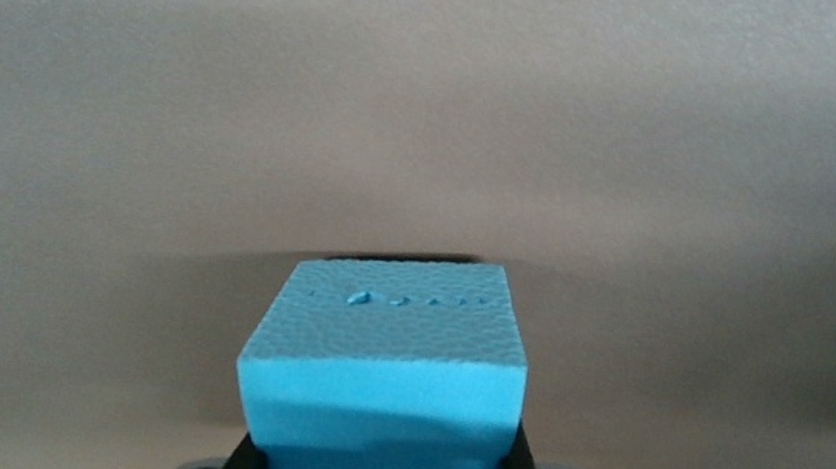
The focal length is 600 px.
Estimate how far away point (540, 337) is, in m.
0.192
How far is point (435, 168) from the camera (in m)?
0.172
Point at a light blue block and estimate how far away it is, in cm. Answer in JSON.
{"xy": [384, 367], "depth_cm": 12.0}
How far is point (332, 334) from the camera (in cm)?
12.9
